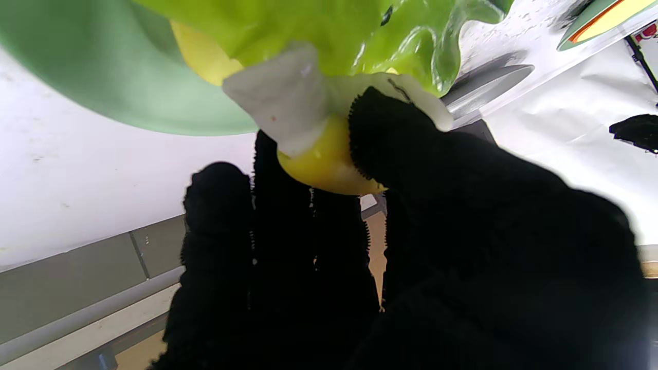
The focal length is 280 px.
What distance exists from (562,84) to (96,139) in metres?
2.000

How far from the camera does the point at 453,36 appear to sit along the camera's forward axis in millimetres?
138

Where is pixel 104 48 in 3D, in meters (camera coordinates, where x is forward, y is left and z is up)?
(0.081, 0.067, 0.040)

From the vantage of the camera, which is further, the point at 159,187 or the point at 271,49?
the point at 159,187

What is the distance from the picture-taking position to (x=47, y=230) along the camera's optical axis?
22.6 cm

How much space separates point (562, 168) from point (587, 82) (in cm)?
46.4

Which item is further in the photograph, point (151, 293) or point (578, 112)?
point (578, 112)

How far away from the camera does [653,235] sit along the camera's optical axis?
4.584 feet

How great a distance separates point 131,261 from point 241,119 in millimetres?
292

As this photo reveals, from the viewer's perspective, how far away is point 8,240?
212mm

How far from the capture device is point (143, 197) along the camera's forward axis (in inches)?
9.95

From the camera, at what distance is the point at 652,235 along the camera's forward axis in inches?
55.08

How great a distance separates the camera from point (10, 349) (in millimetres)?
264

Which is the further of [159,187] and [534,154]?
[534,154]

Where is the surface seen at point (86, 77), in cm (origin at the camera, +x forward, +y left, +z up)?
(8.3, 7.4, 3.2)

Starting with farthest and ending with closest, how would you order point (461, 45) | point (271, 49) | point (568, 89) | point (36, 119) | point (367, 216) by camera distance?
point (568, 89) → point (367, 216) → point (461, 45) → point (36, 119) → point (271, 49)

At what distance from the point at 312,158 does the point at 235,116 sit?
0.086 m

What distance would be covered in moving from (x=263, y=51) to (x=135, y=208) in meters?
0.264

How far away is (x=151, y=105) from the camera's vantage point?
0.360 ft

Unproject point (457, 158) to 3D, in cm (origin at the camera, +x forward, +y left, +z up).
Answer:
(5.6, -2.5, 0.5)

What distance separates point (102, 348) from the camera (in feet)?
0.994

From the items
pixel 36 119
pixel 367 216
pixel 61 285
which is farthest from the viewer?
pixel 367 216

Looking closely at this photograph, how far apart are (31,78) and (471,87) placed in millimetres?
369
